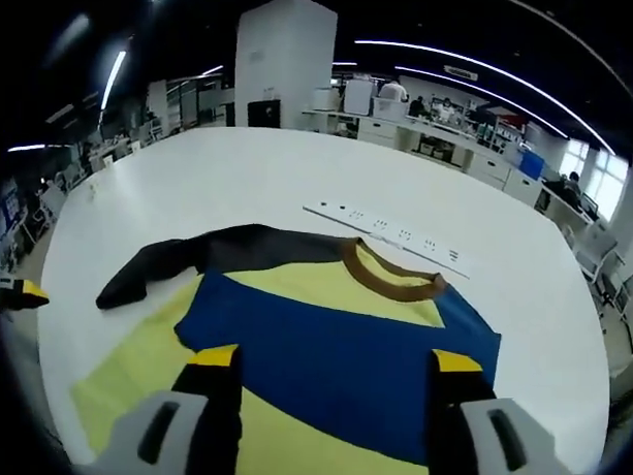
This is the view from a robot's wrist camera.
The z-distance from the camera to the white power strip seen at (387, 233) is 12.6 inches.
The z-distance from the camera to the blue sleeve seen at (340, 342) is 6.9 inches.
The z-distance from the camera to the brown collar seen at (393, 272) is 9.9 inches.
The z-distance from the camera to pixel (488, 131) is 138.3 inches.
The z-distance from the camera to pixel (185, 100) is 166.9 inches.
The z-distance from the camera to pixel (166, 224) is 12.8 inches.
